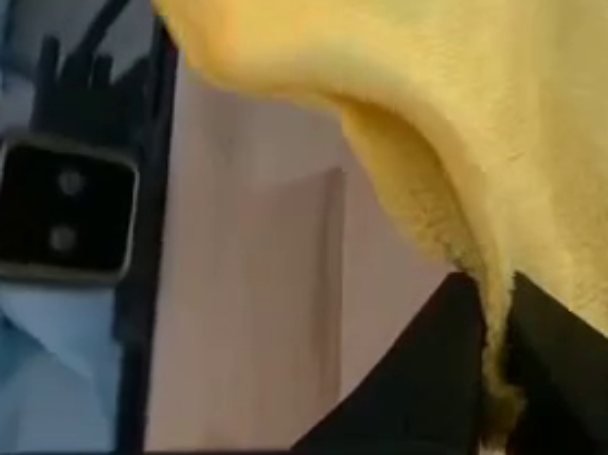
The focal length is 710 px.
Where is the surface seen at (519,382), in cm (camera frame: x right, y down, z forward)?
(2.5, 1.8, 8.1)

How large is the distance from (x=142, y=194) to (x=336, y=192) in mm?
93

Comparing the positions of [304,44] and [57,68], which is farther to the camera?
[57,68]

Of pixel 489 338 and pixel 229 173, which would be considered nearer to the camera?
pixel 489 338

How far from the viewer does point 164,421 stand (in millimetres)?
234

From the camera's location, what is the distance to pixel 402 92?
5.21 inches

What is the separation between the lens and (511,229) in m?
0.121

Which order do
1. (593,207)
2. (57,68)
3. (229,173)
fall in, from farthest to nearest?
(57,68) → (229,173) → (593,207)

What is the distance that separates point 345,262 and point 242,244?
0.153ft

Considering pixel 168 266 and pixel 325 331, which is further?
pixel 168 266

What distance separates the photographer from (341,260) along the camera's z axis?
0.586 ft

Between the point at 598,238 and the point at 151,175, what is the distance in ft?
0.568

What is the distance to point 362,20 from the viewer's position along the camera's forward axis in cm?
13.9

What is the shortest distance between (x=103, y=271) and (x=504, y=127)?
154mm

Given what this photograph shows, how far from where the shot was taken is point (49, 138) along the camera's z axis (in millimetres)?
239

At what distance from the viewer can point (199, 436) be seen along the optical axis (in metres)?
0.217

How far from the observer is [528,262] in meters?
0.118

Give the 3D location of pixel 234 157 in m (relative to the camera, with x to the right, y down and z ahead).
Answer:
(-0.021, -0.022, 0.226)

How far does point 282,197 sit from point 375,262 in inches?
1.74

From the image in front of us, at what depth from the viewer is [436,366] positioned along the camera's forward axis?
74 mm

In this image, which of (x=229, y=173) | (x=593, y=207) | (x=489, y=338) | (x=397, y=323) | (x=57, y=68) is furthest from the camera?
(x=57, y=68)

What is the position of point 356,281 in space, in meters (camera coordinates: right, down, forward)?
(0.013, 0.013, 0.173)

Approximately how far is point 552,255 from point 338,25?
6.0 cm
